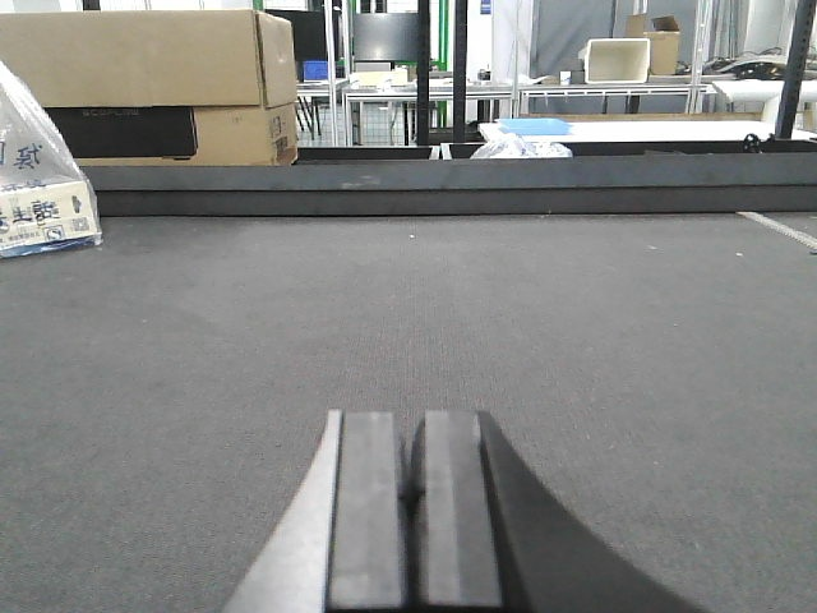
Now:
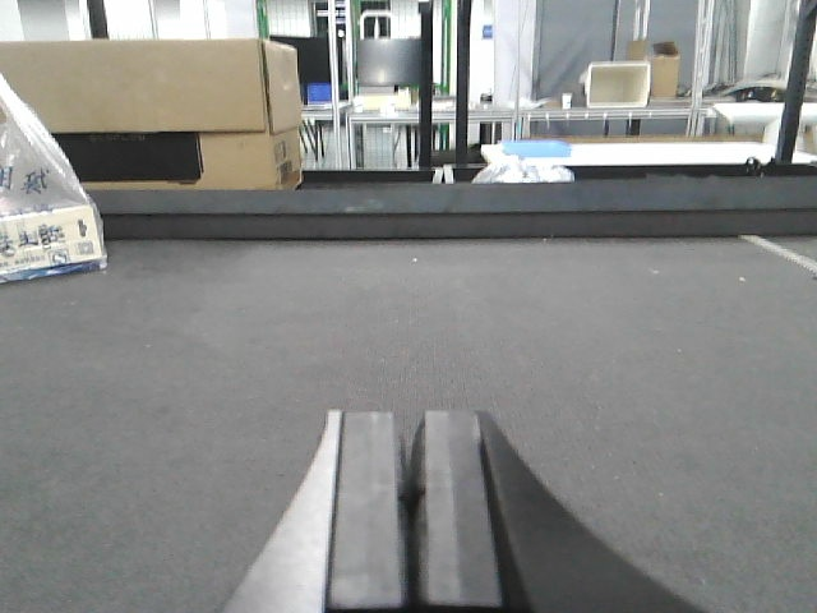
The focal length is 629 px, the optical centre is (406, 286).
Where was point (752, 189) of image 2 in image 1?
[751, 166]
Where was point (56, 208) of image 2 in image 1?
[50, 184]
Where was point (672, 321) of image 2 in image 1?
[669, 295]
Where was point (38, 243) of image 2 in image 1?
[32, 219]
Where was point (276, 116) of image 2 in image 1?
[271, 90]
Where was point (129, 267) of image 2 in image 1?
[124, 243]
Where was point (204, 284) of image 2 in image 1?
[200, 259]
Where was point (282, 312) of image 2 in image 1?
[279, 287]
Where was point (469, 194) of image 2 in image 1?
[466, 171]
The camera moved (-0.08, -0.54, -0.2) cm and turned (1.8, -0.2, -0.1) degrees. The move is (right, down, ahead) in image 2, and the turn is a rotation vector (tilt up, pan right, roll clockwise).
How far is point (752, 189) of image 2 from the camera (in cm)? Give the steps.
In image 1: (751, 166)
Lens distortion: small
Corrected for the turn = (751, 166) rotated by (-1.8, 0.2, 0.1) degrees = (752, 187)
Parallax in y = 187 - 189 = -2 px, too small to triangulate
Depth ~ 87.4 cm
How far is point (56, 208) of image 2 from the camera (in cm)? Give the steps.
In image 1: (50, 184)
Lens distortion: small
Corrected for the turn = (50, 184) rotated by (-1.8, 0.2, 0.1) degrees = (55, 204)
Parallax in y = 204 - 208 = -4 px, too small to triangulate
Depth ~ 76.6 cm
